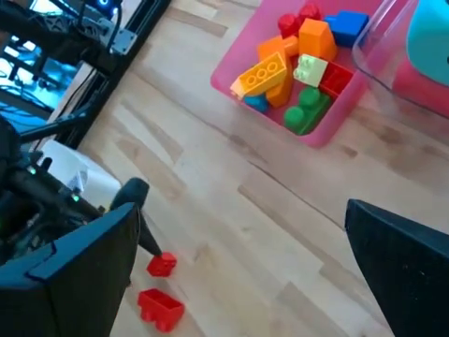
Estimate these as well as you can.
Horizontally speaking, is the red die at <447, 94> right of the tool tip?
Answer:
yes
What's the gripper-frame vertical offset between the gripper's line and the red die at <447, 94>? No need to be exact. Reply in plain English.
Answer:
In tool coordinates, the vertical delta from the gripper's pointing axis to the red die at <447, 94> is 2 centimetres up.
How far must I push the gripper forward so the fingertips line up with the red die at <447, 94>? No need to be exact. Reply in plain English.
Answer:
Depth-wise, along the approach, the red die at <447, 94> lies in front of the fingers by 18 centimetres.
